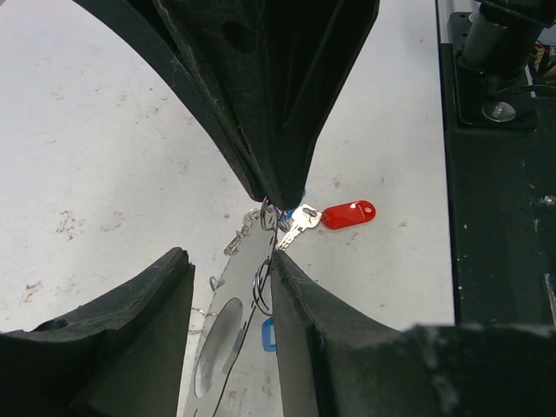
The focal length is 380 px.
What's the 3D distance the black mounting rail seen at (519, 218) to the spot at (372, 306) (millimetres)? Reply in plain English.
151 mm or so.
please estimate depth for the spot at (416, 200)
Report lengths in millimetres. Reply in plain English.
I'd say 352 mm.
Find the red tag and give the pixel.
(348, 215)
